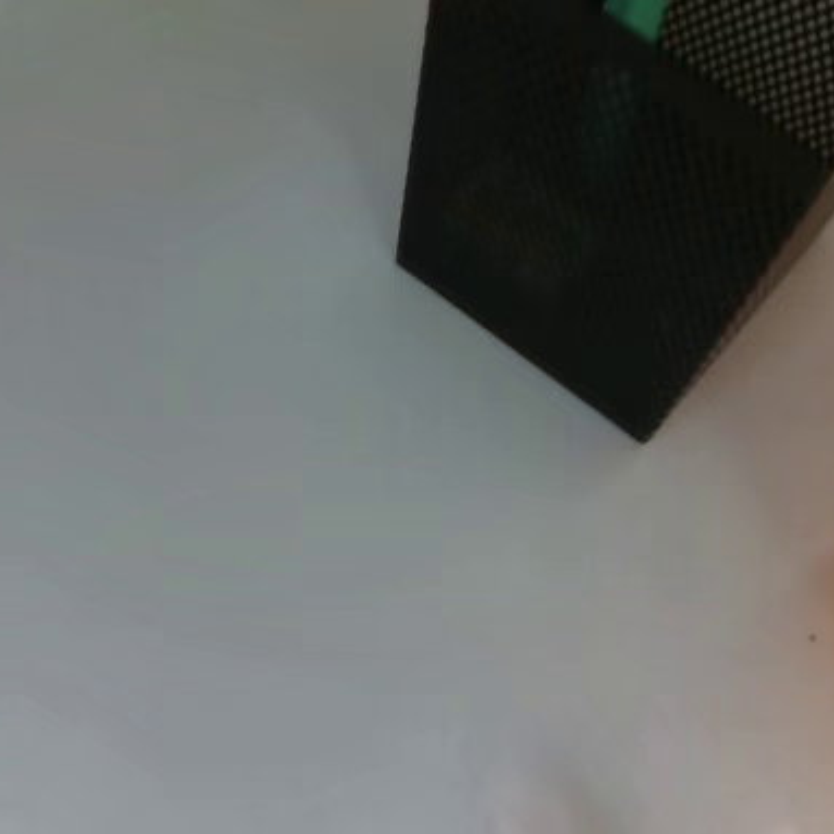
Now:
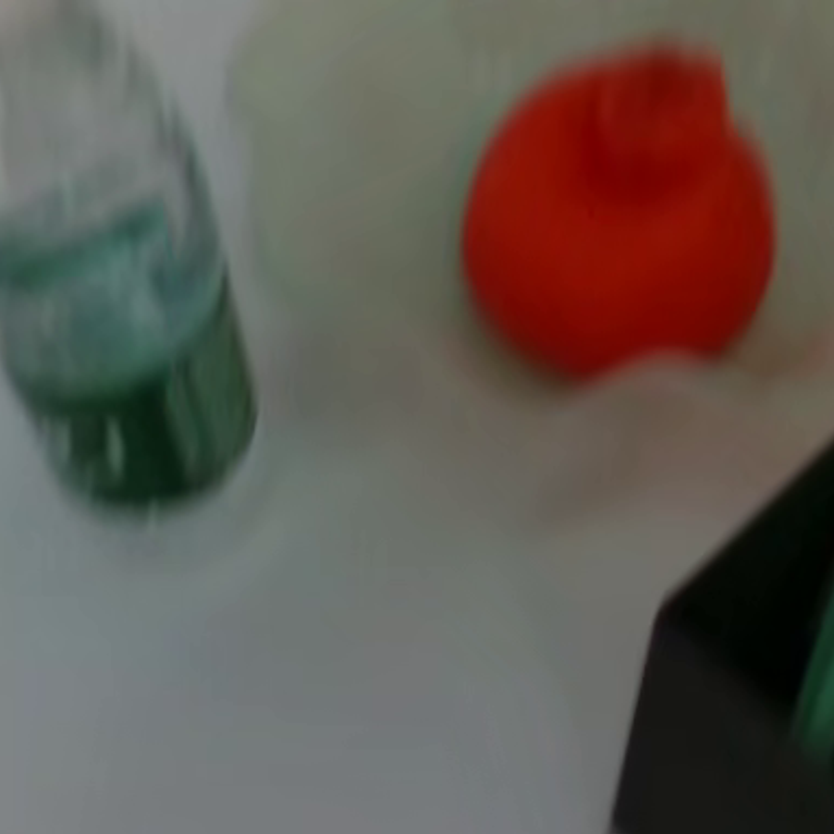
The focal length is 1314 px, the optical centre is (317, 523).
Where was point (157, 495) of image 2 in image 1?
out of view
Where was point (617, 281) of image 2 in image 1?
out of view
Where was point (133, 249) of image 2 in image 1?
out of view
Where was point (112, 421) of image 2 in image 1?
out of view
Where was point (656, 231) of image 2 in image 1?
out of view
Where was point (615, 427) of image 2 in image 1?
out of view
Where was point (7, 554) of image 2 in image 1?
out of view
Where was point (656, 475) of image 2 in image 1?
out of view
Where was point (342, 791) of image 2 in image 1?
[110, 282]
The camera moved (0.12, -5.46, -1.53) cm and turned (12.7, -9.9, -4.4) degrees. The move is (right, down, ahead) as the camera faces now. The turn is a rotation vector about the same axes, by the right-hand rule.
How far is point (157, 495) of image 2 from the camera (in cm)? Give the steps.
Same point in image 1: out of view, so can't triangulate
Depth: about 34.3 cm
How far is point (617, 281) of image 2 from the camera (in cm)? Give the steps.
Same point in image 1: out of view, so can't triangulate
Depth: about 33.4 cm
